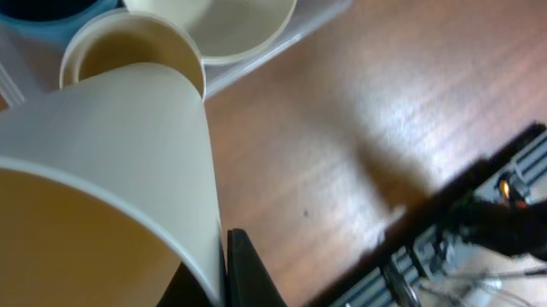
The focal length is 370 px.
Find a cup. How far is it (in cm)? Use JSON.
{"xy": [126, 38], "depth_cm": 24.0}
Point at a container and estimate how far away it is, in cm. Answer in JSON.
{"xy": [21, 60], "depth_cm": 37.2}
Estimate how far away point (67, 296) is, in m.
0.125
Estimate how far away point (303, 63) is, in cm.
45.3
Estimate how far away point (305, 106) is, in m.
0.456
